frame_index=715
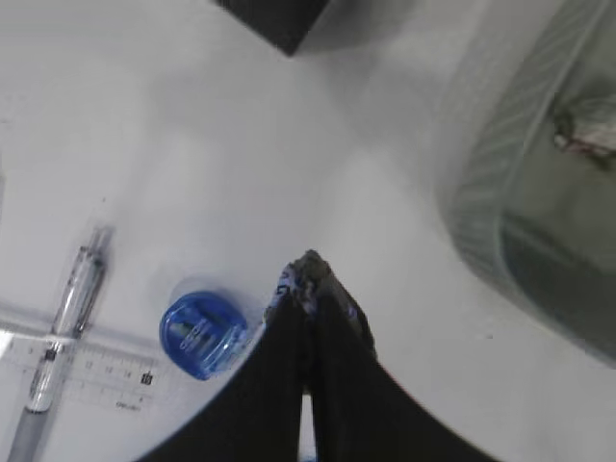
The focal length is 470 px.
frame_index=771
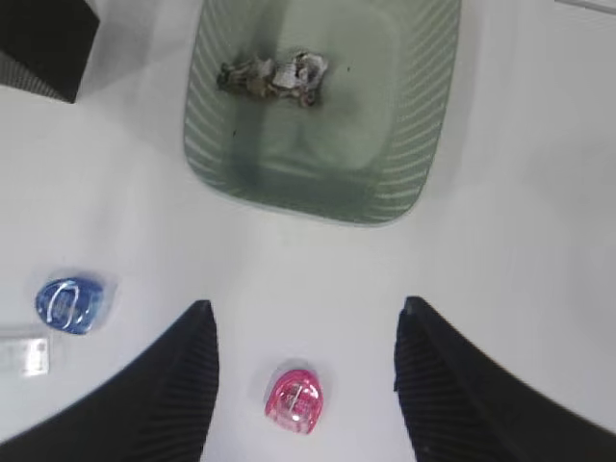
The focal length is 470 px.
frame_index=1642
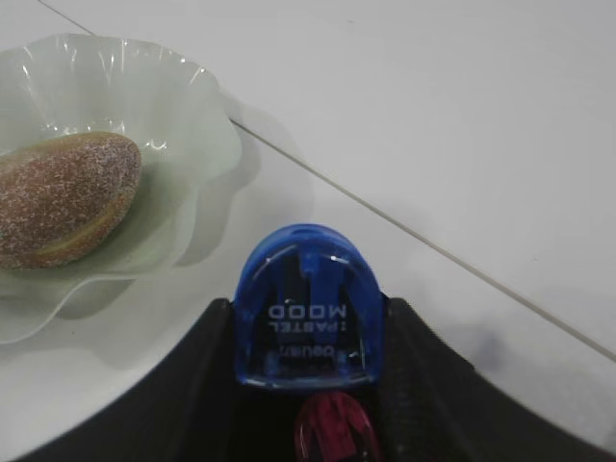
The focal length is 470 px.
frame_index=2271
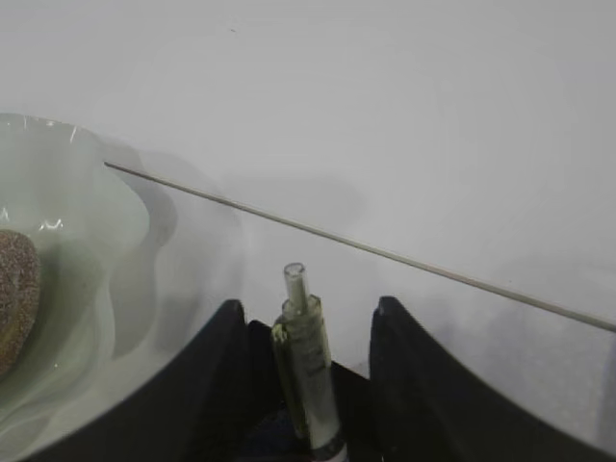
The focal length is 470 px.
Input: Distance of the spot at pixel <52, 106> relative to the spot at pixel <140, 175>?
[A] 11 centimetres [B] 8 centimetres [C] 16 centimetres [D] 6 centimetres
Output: A
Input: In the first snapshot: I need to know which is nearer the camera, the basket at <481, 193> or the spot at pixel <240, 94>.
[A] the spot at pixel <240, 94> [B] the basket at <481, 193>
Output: B
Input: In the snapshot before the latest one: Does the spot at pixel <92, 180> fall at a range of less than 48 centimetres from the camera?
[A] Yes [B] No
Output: A
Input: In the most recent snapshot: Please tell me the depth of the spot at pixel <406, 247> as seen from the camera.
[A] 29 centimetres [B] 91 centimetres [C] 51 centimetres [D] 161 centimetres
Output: A
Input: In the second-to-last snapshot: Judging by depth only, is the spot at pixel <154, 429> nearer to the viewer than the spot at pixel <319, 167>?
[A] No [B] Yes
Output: B
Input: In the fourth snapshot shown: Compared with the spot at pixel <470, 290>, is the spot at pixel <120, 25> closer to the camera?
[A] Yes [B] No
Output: B
